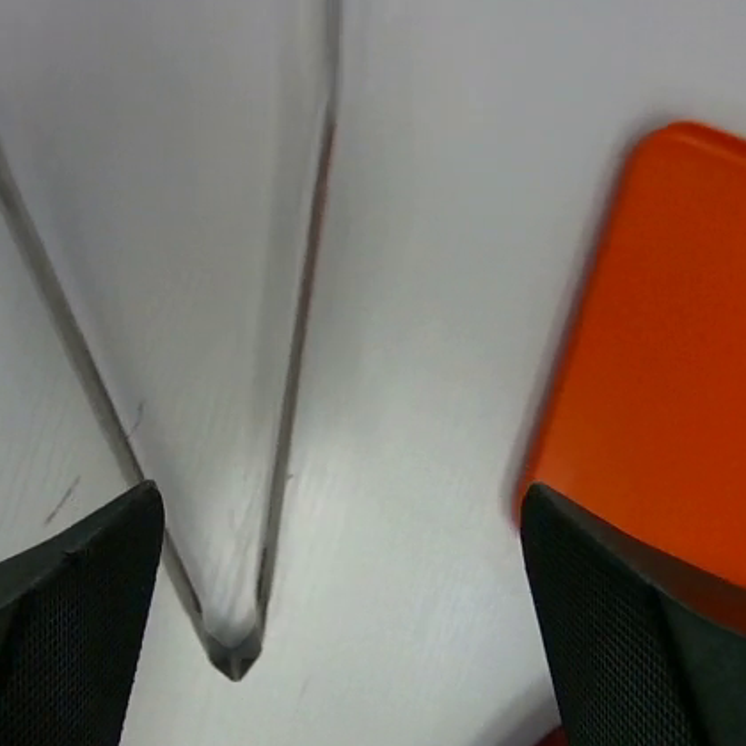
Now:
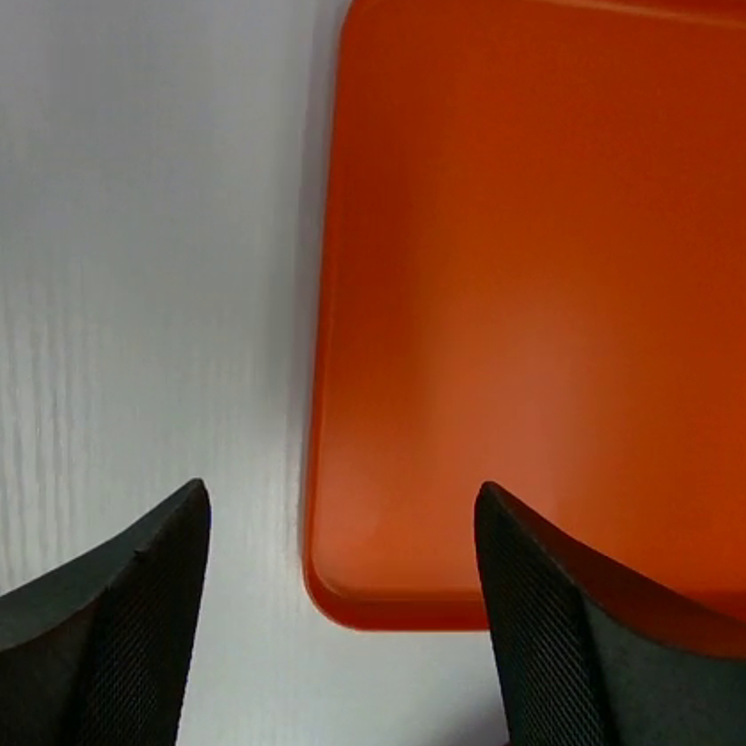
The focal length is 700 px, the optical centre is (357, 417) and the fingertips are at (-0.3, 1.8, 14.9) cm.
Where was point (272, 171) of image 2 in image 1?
[565, 227]
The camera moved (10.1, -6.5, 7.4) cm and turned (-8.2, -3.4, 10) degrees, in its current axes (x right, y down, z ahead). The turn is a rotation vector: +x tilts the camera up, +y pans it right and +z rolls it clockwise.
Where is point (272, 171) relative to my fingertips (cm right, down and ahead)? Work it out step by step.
Match in image 1: (565, 227)
Lens distortion: small
With the camera's turn undone = (565, 227) rotated by (8.2, 3.4, -10) degrees = (576, 69)
Shift in x = 576 - 272 = 304 px
Pixels from centre = 576 - 357 = 219 px
Depth = (focal length · move right - pixels from centre · move ahead) / shift = (700 · 10.1 - 219 · 7.4) / 304 = (7070 - 1620.6) / 304 = 5449.4 / 304 = 17.9 cm
Right of the camera = (x - centre x) · depth / focal length = (272 - 357) · 17.9 / 700 = -2.2 cm
Down from the camera = (y - centre y) · depth / focal length = (171 - 417) · 17.9 / 700 = -6.3 cm
Offset = (right, down, depth) - fingertips = (-2.2, -6.3, 17.9) - (-0.3, 1.8, 14.9) = (-1.9, -8.1, 3.0) cm
Between the fingers? no
